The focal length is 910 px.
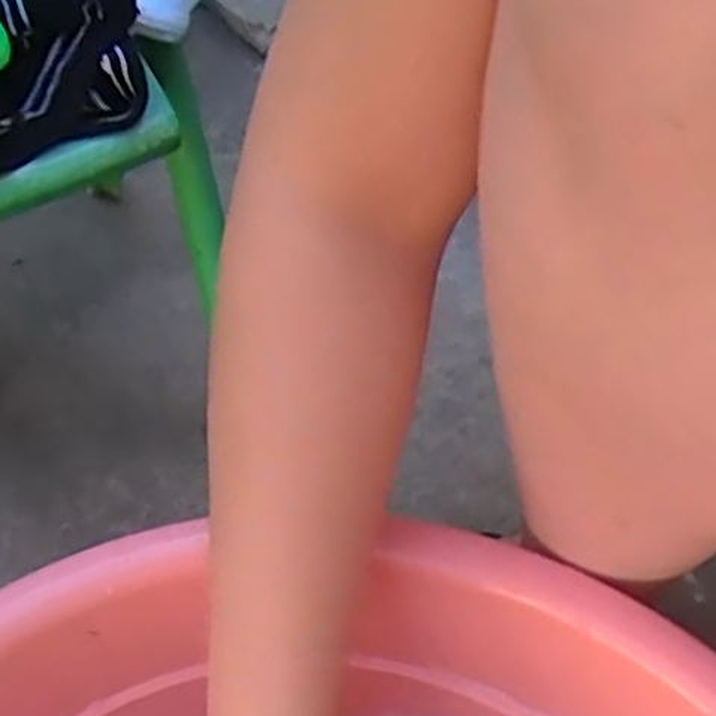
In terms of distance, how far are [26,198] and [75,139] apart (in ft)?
0.113

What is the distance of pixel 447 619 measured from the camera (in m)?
0.422

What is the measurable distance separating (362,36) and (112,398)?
0.427m

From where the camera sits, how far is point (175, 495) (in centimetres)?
59.8

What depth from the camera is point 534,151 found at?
224mm

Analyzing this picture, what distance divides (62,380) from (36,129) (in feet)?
0.944

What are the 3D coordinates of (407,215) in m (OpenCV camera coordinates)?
(0.015, -0.046, 0.304)

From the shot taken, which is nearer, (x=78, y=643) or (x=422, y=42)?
(x=422, y=42)

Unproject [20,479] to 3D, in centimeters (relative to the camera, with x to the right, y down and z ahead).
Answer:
(-22.8, 8.2, 59.5)

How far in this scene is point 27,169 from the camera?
393 mm

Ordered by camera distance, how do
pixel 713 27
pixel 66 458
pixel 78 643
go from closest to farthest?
pixel 713 27 < pixel 78 643 < pixel 66 458

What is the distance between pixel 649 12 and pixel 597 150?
0.033m

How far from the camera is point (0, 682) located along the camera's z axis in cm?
35.9

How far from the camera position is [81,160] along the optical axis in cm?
40.6

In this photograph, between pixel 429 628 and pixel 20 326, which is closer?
pixel 429 628

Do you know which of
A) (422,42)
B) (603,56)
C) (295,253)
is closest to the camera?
(603,56)

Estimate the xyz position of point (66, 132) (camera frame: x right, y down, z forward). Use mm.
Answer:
(-131, -101, 406)

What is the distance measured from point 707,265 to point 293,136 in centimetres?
13.4

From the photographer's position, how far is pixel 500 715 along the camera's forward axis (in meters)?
0.429

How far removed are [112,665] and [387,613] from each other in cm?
12.8

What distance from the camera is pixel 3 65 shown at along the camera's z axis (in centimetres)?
38.1

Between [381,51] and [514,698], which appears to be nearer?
[381,51]

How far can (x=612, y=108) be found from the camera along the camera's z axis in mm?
190
